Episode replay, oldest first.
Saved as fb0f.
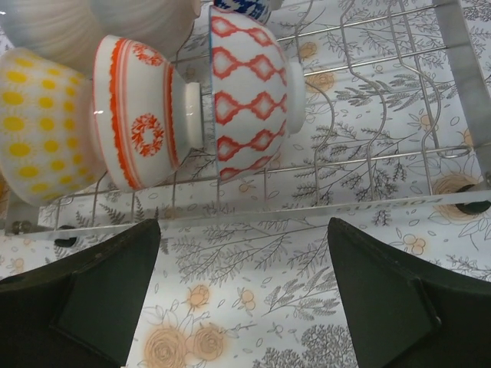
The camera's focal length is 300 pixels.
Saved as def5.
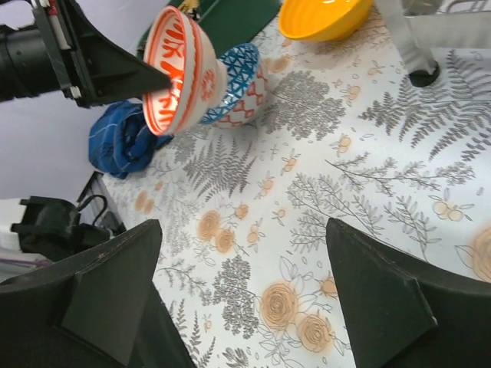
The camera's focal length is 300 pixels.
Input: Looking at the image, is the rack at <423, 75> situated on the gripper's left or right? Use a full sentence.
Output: The lateral correction needed for the rack at <423, 75> is to the right.
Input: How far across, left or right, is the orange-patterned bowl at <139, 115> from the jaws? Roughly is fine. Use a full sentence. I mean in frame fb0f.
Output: The sideways correction needed to align the end effector with the orange-patterned bowl at <139, 115> is 6 centimetres to the left.
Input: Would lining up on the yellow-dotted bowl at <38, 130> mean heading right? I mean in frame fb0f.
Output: No.
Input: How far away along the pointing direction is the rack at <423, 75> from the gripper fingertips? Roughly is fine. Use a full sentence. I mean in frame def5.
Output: Counting only the direction the gripper points, the rack at <423, 75> is ahead of the jaw tips by 15 centimetres.
